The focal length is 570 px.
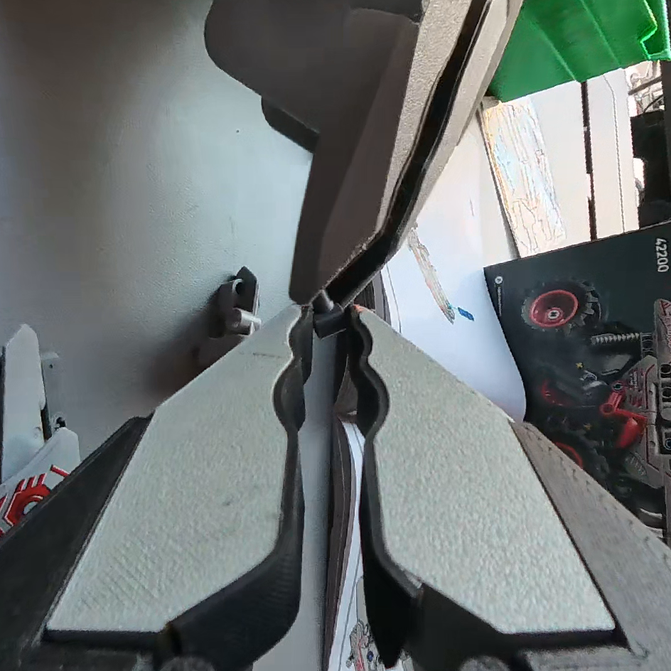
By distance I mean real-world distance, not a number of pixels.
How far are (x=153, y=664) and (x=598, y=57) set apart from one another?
1.306ft

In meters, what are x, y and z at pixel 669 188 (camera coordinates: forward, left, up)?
(1.880, -1.073, 0.457)

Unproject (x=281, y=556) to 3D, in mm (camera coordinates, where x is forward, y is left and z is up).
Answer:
(71, 7, -29)

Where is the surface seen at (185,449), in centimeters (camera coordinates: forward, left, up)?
(8.8, 2.3, -1.8)

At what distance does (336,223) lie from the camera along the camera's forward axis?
133 mm

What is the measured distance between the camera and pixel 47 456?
12.6cm

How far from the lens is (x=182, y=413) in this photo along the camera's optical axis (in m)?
0.096

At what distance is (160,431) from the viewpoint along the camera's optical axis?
0.302 feet

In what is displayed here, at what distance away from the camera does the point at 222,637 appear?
0.065 meters

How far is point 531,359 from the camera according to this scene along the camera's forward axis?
1.039 ft

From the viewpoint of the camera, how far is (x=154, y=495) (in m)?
0.079

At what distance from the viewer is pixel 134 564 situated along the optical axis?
6.9 cm

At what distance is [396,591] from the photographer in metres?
0.068
